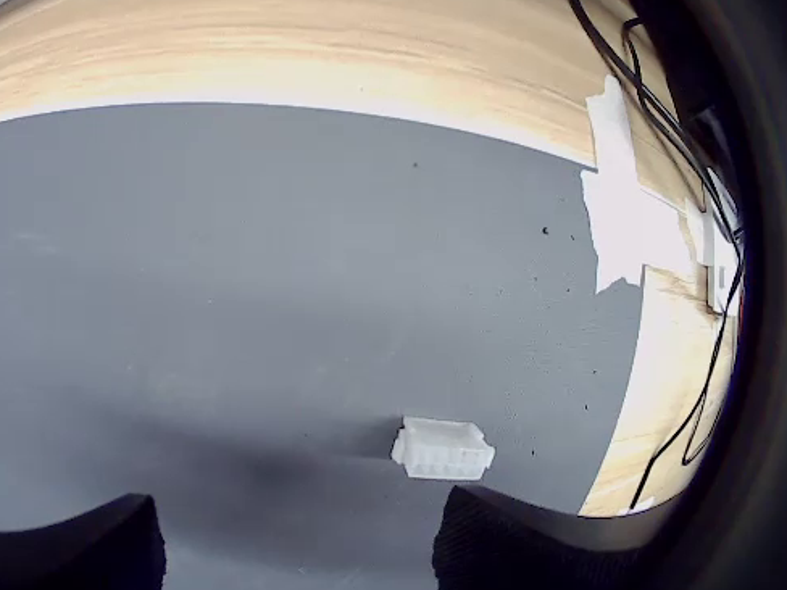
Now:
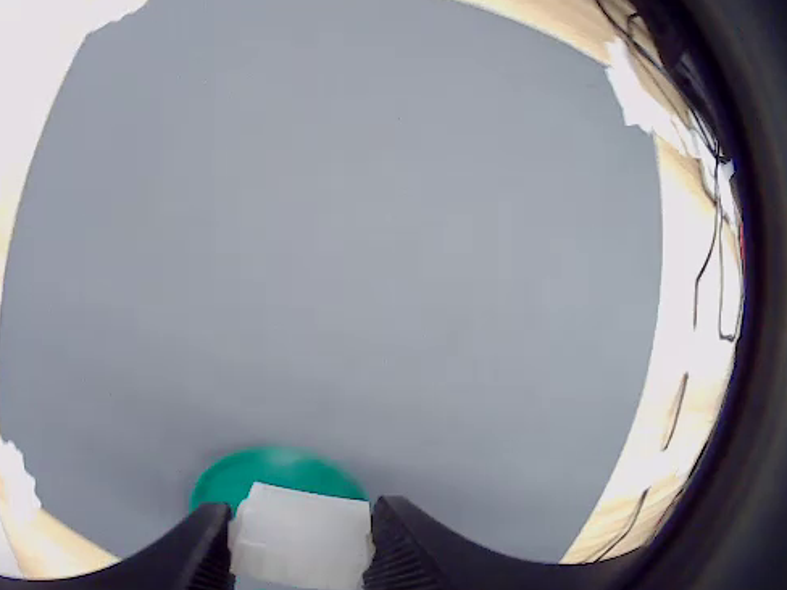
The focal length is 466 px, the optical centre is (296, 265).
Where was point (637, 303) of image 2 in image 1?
hidden
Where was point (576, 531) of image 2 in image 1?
out of view
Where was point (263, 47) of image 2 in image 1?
out of view
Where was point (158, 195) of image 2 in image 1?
out of view
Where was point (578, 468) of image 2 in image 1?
out of view
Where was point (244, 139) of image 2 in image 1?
[9, 412]
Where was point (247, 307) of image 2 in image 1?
hidden
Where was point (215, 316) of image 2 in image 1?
hidden
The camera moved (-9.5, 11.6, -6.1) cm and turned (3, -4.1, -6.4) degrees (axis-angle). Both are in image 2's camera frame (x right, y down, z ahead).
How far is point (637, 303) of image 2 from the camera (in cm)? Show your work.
In image 1: hidden, so can't triangulate
Estimated depth ≈ 16.7 cm
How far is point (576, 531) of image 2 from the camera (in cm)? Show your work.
In image 1: out of view, so can't triangulate
Estimated depth ≈ 15.3 cm
